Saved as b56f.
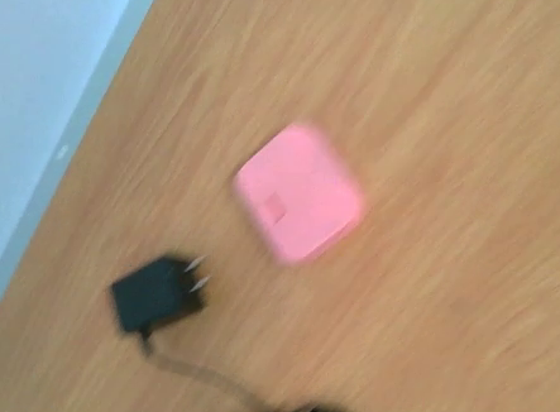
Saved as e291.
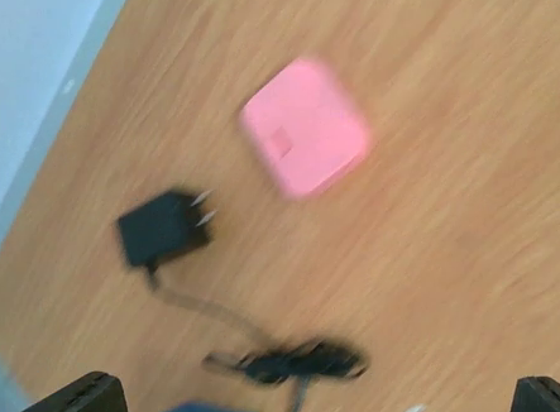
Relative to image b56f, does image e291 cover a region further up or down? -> down
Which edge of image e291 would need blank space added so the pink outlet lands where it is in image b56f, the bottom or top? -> top
